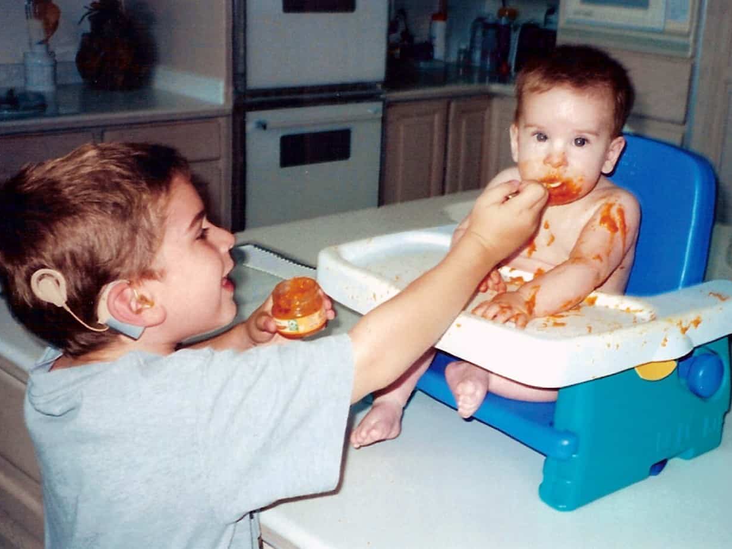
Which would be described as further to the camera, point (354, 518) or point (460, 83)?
point (460, 83)

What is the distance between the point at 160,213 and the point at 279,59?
2521 mm

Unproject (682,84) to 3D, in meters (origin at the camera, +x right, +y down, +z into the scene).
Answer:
(1.26, -0.76, 3.42)

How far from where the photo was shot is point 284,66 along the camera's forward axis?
3246mm

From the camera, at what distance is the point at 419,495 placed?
841mm

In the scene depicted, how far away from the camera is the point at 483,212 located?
2.68 feet

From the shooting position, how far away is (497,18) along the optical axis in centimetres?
440

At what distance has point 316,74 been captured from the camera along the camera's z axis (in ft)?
11.0

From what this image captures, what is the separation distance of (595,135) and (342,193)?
8.11 feet

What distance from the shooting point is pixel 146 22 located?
349 cm

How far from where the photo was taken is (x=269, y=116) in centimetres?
322

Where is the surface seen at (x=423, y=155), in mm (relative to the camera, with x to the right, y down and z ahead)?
(256, -532, 3832)

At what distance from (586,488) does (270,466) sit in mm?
308

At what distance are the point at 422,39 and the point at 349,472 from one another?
3950 millimetres

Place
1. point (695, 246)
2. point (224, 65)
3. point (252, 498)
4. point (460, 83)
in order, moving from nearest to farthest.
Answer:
1. point (252, 498)
2. point (695, 246)
3. point (224, 65)
4. point (460, 83)

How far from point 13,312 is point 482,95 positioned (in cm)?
325

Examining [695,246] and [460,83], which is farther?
[460,83]

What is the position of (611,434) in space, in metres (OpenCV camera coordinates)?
(0.24, 0.16, 0.84)

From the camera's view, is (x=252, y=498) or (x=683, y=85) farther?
(x=683, y=85)

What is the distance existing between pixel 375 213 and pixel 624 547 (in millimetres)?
981

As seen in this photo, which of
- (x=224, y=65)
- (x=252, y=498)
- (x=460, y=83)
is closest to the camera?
(x=252, y=498)

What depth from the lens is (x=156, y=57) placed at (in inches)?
137

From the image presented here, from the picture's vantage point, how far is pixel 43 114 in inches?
107
